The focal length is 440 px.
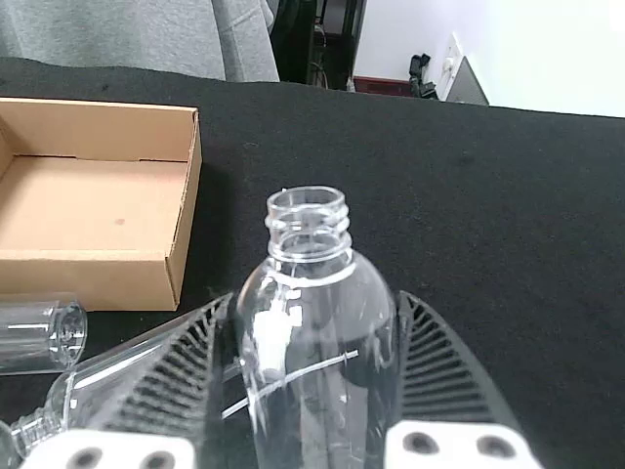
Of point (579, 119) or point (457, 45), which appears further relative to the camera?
point (457, 45)

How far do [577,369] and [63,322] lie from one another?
0.973 feet

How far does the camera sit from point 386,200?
346 millimetres

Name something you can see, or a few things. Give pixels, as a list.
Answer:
- clear bottle [312,322]

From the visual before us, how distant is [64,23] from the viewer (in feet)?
1.586

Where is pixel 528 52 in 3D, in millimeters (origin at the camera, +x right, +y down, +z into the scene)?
(471, -375, 946)

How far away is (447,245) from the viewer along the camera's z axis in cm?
32.0

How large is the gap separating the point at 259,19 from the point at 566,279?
0.471 meters

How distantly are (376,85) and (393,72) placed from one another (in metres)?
0.088

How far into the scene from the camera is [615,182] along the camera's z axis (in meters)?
0.379

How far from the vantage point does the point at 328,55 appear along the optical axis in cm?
134.4

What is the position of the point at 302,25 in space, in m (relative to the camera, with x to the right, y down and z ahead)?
(-0.013, -0.517, 1.132)

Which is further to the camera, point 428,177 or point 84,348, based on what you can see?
point 428,177

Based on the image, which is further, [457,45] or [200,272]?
[457,45]

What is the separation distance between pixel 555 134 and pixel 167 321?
1.254 feet

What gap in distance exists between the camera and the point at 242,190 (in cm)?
34.5

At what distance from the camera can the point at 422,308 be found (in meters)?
0.114

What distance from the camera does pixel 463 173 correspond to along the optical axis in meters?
0.373
